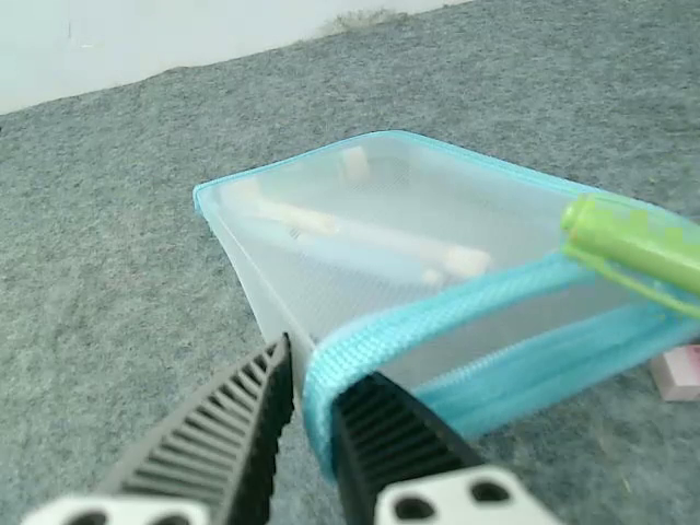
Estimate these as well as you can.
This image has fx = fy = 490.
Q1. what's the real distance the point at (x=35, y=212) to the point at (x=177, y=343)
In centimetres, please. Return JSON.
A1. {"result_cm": 17.2}

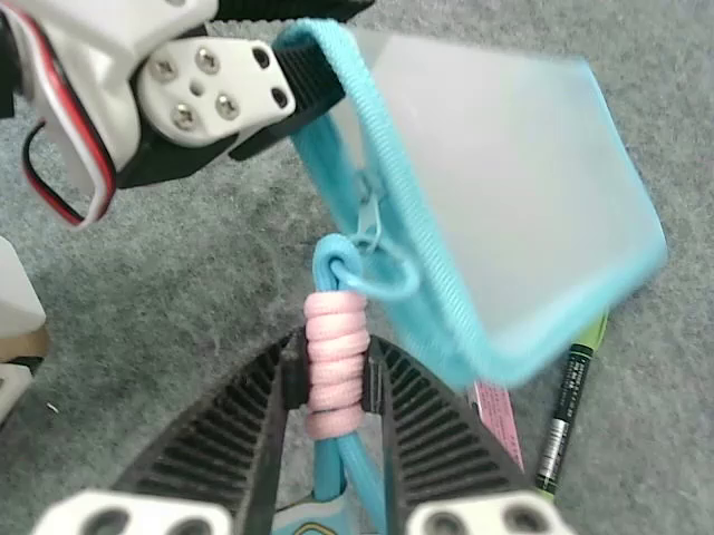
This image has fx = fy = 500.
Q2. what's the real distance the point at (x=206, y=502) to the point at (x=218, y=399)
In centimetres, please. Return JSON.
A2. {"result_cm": 2.6}

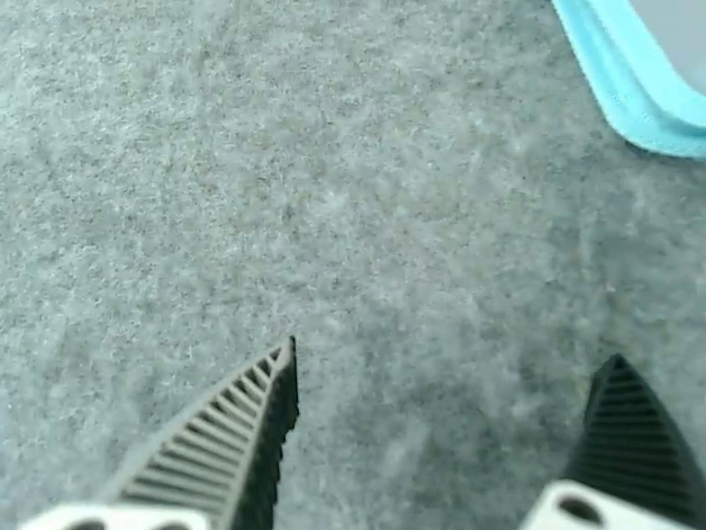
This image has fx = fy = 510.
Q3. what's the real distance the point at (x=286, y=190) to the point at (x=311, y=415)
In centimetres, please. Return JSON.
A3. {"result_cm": 8.3}

